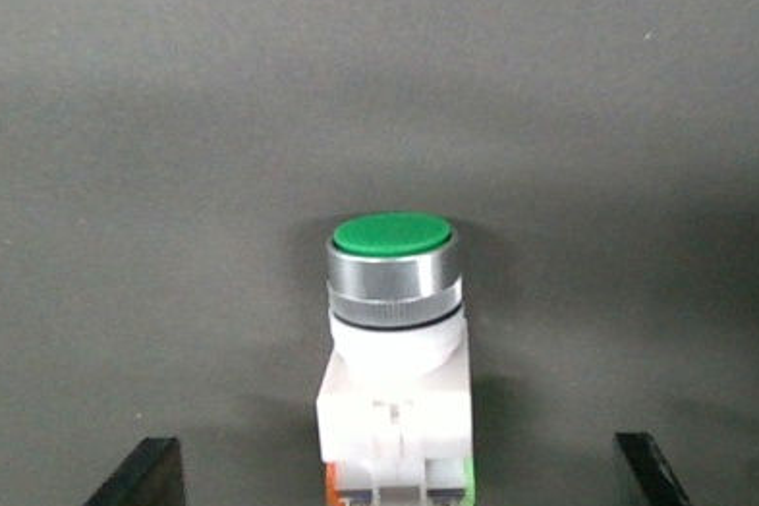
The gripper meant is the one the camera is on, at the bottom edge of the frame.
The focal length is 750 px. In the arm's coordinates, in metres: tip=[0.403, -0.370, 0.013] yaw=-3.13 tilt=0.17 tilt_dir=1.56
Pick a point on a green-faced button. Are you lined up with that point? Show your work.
Green-faced button: at (389, 234)
Where the gripper would land: (401, 486)
Gap right in the picture ≈ 0.000 m
Gap up in the picture ≈ 0.057 m
Picture right, in the arm's axes = (cos(yaw), sin(yaw)) = (cos(-3.13), sin(-3.13)) = (-1.000, -0.012)
Picture up, in the arm's axes = (-sin(yaw), cos(yaw)) = (0.012, -1.000)
Move = gap right × picture right + gap up × picture up = 0.000 × (-1.000, -0.012) + 0.057 × (0.012, -1.000) = (0.001, -0.057) m
New position = tip + move = (0.403, -0.370) + (0.001, -0.057) = (0.404, -0.427) m
Length of the move = √(0.001² + (-0.057)²) = 0.057 m
Lined up (within 0.02 m)? 0.057 ≥ 0.02, so no
